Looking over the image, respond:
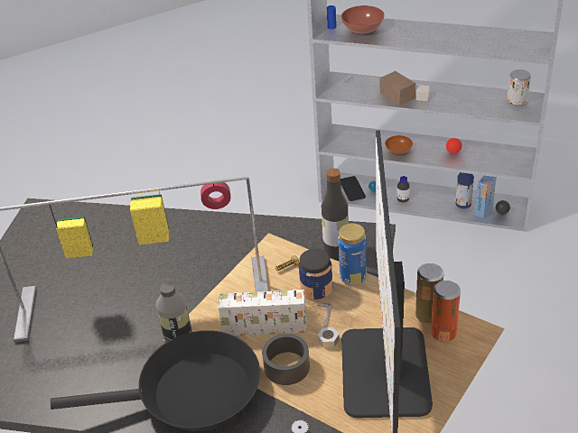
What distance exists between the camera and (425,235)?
3.283 meters

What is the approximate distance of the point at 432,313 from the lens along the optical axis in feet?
5.584

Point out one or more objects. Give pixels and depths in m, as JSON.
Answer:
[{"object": "monitor", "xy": [368, 342], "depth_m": 1.726}]

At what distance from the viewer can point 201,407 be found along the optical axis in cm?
163.7

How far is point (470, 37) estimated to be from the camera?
2.923 meters

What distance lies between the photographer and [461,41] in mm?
2904

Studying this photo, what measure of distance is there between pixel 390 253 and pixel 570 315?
71.17 inches

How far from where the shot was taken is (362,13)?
3.051m

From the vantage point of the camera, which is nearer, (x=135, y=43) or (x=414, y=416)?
(x=414, y=416)

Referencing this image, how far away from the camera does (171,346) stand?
1720 mm

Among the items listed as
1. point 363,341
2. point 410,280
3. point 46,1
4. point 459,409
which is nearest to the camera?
point 363,341

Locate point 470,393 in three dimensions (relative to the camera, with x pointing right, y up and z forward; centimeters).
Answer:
(58.7, -57.2, 270.0)

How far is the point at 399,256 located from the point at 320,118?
2.022ft

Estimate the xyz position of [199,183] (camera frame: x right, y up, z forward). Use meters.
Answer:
(-0.181, 0.066, 1.684)

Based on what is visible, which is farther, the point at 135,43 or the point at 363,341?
the point at 135,43

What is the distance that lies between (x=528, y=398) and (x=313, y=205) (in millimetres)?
1213

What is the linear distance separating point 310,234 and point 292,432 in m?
0.569

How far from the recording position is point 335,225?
73.43 inches
